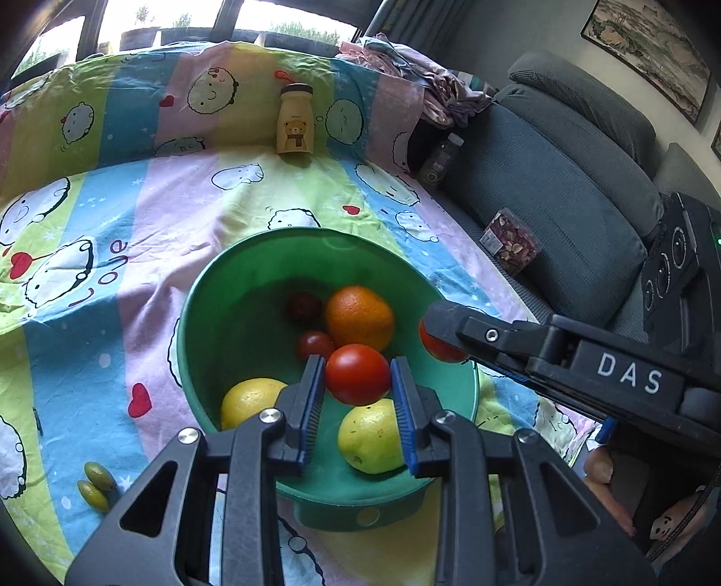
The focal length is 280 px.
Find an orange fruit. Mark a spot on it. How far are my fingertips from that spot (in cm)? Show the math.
Where the fingertips would meet: at (361, 367), depth ≈ 13.1 cm
Orange fruit: at (359, 316), depth ≈ 22.1 cm
Forward = object depth - fingertip depth = 22.1 - 13.1 = 9.0 cm
Right of the fingertips ≈ -0.2 cm
Down from the fingertips ≈ -1.8 cm
Total distance = √(forward² + right² + down²) = √(9.0² + (-0.2)² + (-1.8)²) = 9.2 cm
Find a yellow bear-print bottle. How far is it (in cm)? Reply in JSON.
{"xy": [296, 129], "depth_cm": 40.6}
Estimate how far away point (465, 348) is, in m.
0.109
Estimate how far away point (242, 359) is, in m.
0.199
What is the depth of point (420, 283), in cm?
23.8
